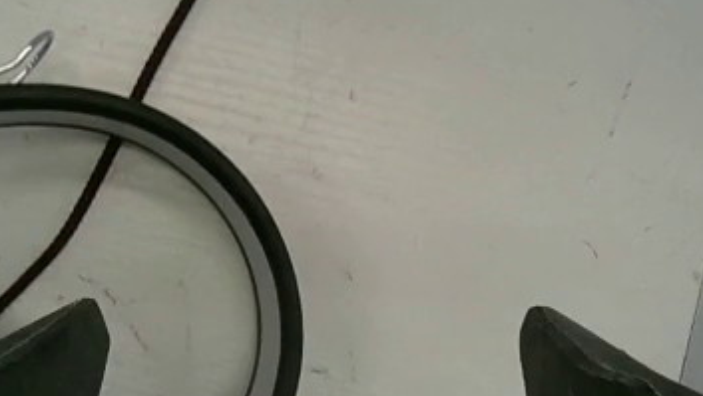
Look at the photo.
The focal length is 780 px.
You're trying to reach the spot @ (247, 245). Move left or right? left
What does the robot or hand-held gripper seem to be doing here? Reaching toward items on a surface
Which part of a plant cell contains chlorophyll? The chloroplast
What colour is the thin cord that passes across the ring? The cord is dark, close to black or very dark brown.
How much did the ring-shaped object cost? The photo doesn't show a price, so I can't tell what it cost.
